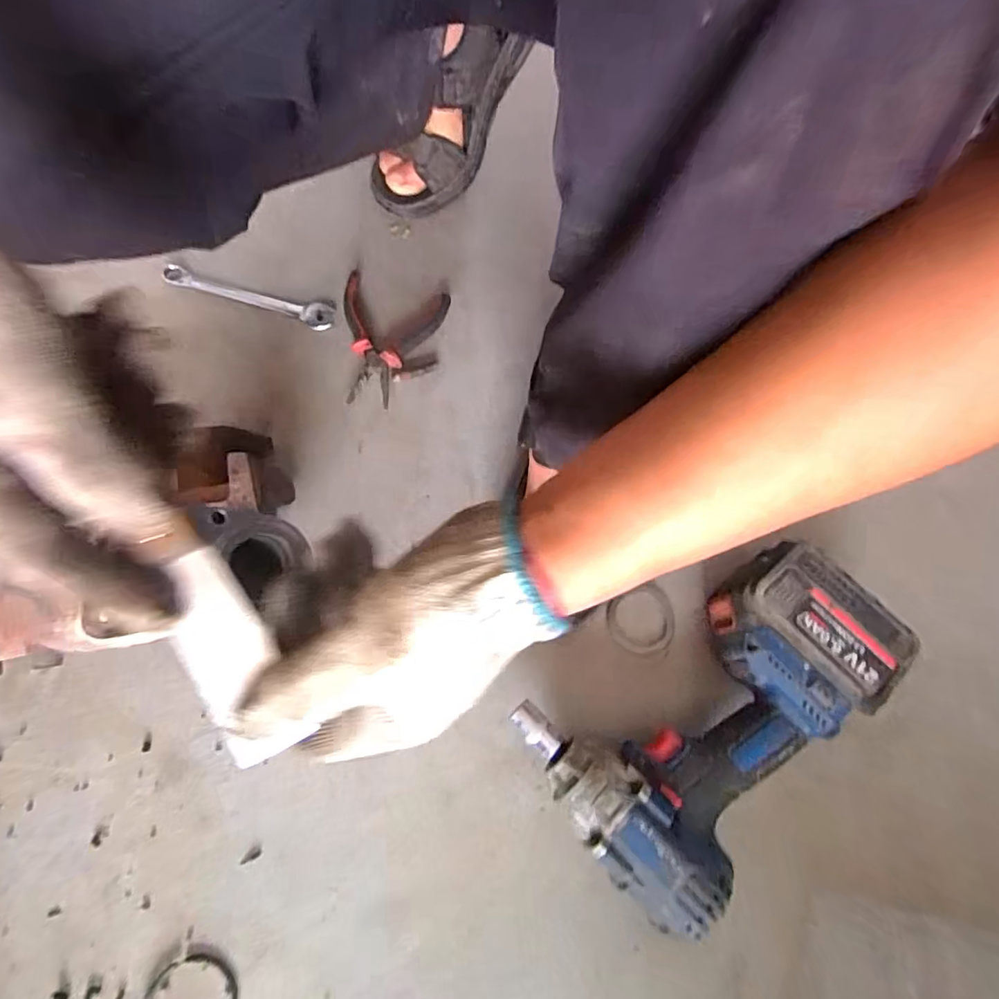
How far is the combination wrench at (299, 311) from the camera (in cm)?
55.0
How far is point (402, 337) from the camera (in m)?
0.522
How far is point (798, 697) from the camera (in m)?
0.356
